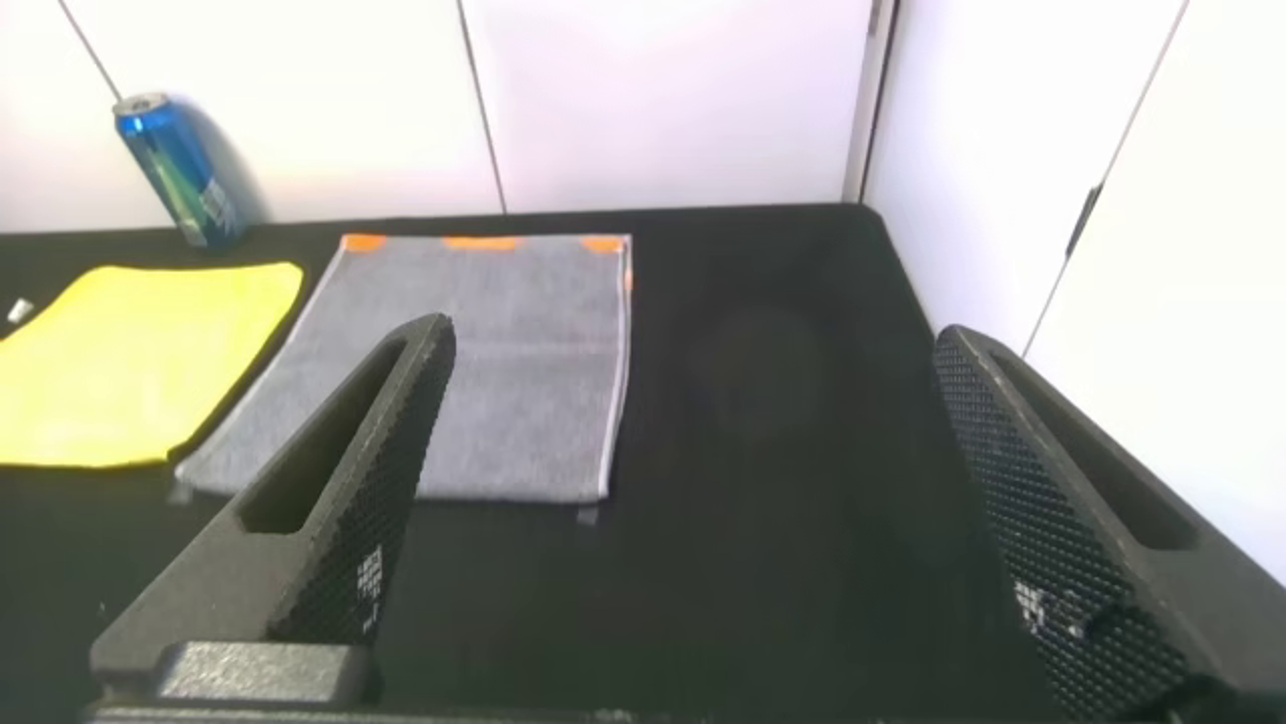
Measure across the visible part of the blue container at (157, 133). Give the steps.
Real span ≈ 6.5 cm
Edges: (153, 187), (205, 153)
Span in the image = sqrt((205 - 153)^2 + (187 - 153)^2) = 62 px
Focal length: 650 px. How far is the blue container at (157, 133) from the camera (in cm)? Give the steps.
Distance from the camera = focal length * real span / span in the image = 650 * 6.5 / 62 = 68.1 cm
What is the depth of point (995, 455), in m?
0.102
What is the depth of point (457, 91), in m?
0.720
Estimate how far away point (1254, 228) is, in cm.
26.4
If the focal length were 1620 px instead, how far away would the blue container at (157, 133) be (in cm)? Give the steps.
Distance from the camera = focal length * real span / span in the image = 1620 * 6.5 / 62 = 169.8 cm
